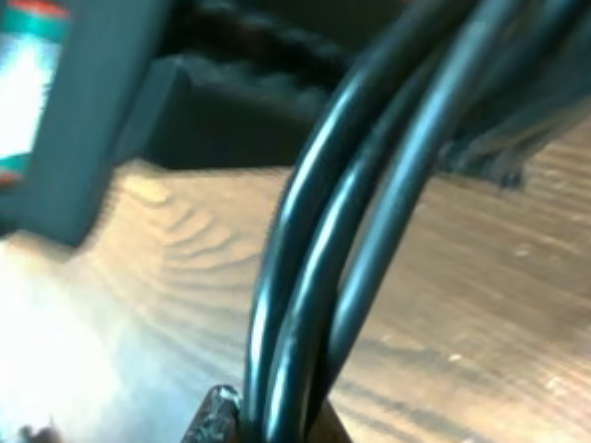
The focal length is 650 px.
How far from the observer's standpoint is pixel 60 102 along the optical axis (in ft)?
0.315

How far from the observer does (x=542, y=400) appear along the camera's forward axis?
0.192 metres

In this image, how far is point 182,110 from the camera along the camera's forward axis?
98 mm

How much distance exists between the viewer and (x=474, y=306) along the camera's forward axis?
8.66 inches

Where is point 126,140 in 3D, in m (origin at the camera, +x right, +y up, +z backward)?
(-0.026, 0.013, -0.099)

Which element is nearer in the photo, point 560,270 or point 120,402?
point 560,270

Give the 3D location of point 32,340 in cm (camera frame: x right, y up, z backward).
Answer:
(-23.9, -10.8, -59.2)

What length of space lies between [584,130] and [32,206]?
17.0cm

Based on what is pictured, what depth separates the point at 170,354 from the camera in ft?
1.240

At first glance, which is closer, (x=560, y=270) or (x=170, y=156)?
(x=170, y=156)

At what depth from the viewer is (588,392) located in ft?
0.596

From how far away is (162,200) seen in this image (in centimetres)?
44.9

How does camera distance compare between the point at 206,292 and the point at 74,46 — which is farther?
the point at 206,292

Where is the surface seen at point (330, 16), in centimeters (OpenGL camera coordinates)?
(0.5, 3.1, -9.6)

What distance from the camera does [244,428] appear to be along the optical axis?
0.079 meters

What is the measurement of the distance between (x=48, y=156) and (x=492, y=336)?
0.158 m

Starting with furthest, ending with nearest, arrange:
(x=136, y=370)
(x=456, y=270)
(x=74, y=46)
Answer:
1. (x=136, y=370)
2. (x=456, y=270)
3. (x=74, y=46)

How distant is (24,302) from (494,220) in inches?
21.49

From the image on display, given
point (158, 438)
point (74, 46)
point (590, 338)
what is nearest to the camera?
point (74, 46)

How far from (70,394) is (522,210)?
0.382 metres

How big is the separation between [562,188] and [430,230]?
0.054 metres

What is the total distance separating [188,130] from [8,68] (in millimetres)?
28

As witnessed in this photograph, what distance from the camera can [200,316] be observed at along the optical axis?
0.363 m
